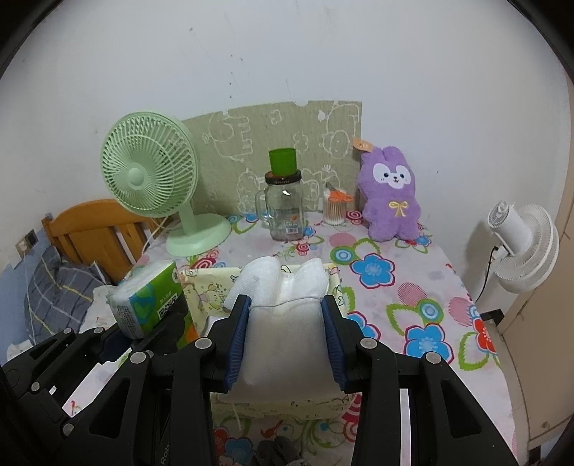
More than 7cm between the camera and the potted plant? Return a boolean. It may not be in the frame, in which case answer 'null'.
null

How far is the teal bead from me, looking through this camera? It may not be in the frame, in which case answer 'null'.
null

depth from camera for the white foam bag
It may not be in the frame, in which case answer 'null'.
10.5cm

